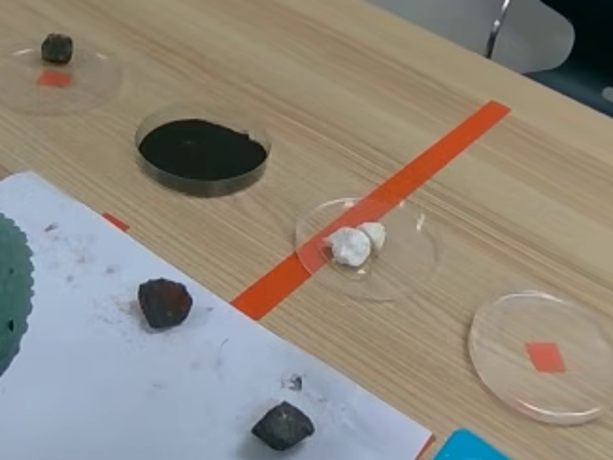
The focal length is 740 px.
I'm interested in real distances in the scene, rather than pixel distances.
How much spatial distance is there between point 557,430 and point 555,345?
59 millimetres

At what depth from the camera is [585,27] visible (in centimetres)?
119.6

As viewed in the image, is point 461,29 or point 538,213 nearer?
point 538,213

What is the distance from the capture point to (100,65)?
1.910 ft

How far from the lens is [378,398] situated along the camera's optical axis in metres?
0.38

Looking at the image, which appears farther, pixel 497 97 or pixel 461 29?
pixel 461 29

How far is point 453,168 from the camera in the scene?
541 mm

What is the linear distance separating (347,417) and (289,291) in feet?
0.30

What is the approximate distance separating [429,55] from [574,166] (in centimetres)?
17.9

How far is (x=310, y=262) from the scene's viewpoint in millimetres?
451

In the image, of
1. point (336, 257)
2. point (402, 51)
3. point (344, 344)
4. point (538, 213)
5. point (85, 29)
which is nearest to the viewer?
point (344, 344)

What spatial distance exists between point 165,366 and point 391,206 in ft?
0.63

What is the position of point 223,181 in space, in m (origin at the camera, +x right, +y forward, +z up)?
(-0.052, 0.491, 0.031)

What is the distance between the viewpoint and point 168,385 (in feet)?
1.24

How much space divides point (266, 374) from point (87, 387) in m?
0.09

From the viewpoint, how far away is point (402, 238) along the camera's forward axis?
0.48 metres

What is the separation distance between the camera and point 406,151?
1.805 feet

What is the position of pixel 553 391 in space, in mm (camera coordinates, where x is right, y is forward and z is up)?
(137, 395, -89)

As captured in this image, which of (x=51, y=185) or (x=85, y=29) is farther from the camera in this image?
(x=85, y=29)

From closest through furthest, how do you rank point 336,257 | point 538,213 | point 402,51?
point 336,257, point 538,213, point 402,51

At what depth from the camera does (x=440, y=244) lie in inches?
18.78

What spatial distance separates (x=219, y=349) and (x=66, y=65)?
0.952ft

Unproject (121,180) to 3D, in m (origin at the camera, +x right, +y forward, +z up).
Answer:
(-0.116, 0.488, 0.032)
